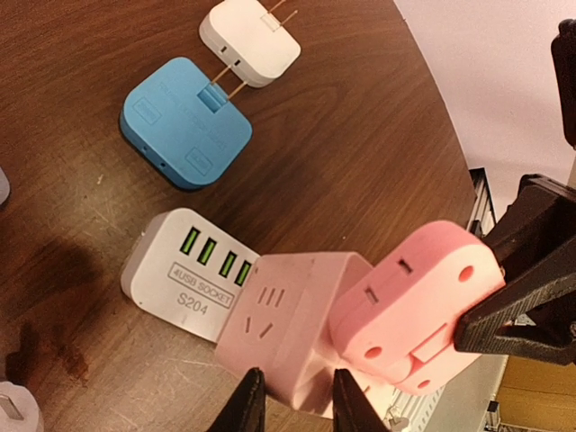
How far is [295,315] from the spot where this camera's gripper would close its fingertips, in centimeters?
2.4

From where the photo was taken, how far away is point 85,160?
0.401 ft

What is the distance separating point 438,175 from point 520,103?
0.729 ft

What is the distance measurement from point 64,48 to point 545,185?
261 mm

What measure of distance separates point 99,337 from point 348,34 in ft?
1.07

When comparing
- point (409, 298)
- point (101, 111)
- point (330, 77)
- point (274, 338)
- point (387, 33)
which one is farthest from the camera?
point (387, 33)

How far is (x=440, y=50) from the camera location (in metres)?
0.38

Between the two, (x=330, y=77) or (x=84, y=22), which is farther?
(x=330, y=77)

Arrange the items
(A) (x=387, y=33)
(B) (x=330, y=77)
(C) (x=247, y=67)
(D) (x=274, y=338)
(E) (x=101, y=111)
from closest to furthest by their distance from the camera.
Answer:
(D) (x=274, y=338) → (E) (x=101, y=111) → (C) (x=247, y=67) → (B) (x=330, y=77) → (A) (x=387, y=33)

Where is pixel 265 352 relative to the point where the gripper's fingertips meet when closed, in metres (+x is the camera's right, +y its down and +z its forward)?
(-0.012, -0.006, 0.012)

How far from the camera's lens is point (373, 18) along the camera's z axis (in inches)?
12.03

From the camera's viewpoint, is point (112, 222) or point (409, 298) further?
point (112, 222)

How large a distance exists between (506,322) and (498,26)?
47.3cm

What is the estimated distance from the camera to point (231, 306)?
138 millimetres

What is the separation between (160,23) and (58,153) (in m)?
0.10

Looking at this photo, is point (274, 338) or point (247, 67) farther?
point (247, 67)

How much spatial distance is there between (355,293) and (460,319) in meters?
0.04

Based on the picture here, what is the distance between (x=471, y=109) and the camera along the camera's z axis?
0.43 meters

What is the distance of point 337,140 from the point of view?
238 mm

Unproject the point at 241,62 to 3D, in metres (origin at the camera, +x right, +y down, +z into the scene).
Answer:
(-0.034, -0.102, 0.170)

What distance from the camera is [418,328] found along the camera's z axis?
0.272ft

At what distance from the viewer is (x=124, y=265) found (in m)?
0.13

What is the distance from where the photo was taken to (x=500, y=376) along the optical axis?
622 mm

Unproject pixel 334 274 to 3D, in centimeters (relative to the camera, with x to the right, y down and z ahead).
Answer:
(1.4, 1.8, 10.7)

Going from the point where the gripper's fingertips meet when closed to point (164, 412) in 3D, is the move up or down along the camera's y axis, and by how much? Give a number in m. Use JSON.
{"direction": "down", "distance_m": 0.052}

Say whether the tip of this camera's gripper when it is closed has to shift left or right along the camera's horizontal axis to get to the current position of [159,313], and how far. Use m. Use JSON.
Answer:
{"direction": "left", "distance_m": 0.059}

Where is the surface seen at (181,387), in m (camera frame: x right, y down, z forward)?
(-0.064, 0.091, 0.145)
